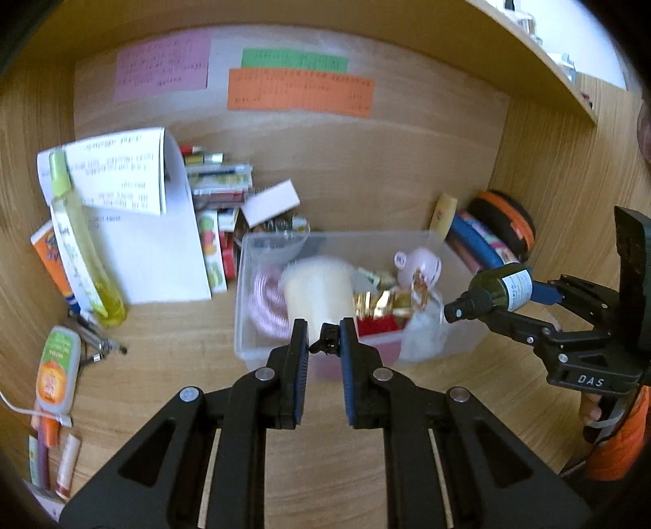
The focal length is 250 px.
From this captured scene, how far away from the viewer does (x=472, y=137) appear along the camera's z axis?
0.381 m

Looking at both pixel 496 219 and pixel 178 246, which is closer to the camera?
pixel 178 246

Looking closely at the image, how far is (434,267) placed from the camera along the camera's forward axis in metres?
0.291

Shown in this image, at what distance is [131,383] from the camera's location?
0.175 m

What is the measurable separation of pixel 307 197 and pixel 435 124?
10.18 inches

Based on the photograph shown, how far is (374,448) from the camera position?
17.0cm

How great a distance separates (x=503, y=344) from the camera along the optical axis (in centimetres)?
27.0

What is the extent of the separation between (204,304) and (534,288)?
35.3cm

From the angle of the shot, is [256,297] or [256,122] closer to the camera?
[256,297]

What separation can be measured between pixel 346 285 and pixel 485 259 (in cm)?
29.5

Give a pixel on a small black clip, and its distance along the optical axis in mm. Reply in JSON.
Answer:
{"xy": [328, 341], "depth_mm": 116}

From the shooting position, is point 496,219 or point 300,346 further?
point 496,219

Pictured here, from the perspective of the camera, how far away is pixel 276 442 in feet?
0.550

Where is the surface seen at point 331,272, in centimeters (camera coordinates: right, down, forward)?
(0.4, 0.7, 19.5)

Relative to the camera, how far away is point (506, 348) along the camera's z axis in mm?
263

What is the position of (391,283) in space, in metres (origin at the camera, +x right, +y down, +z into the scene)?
(0.090, 0.028, 0.332)

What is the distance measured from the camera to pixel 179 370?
205 mm
